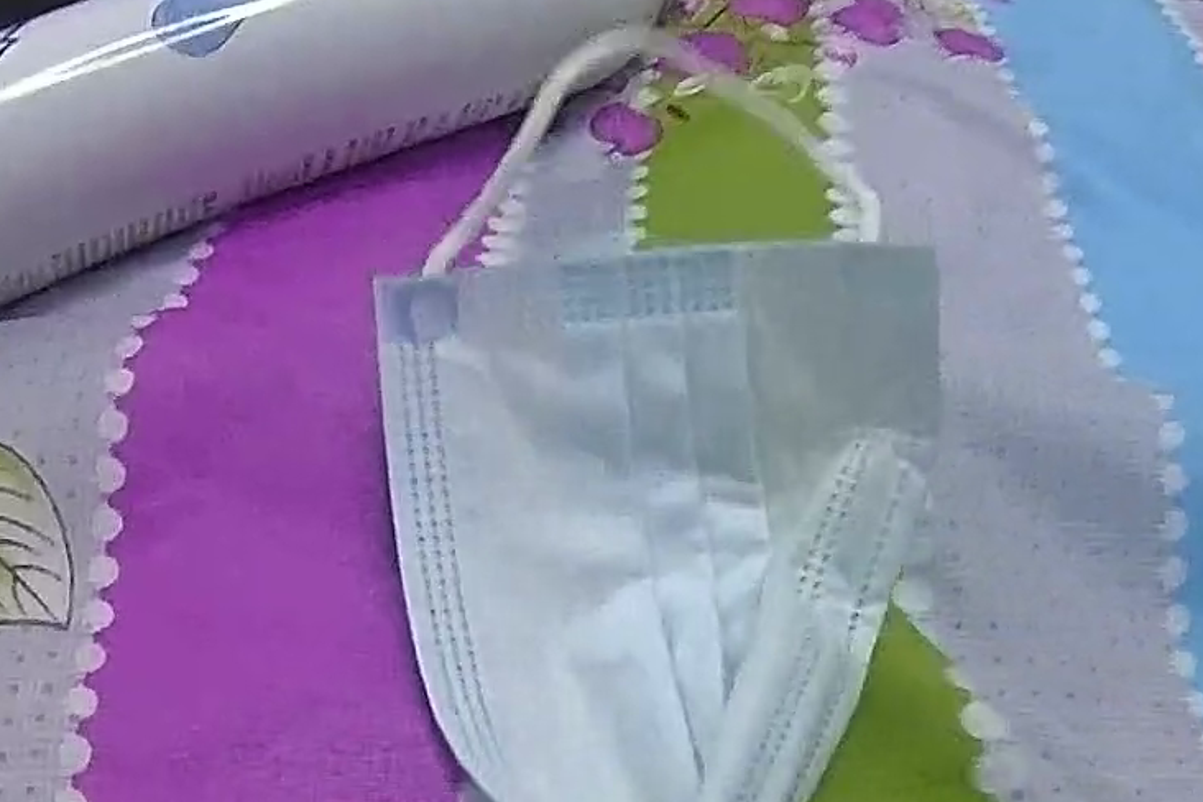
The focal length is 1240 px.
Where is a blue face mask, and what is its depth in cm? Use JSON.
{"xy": [658, 474], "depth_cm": 19.5}
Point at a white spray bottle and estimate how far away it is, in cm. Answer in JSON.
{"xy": [64, 140], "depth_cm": 21.2}
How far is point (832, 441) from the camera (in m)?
0.198
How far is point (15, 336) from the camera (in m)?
0.220
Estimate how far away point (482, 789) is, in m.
0.172
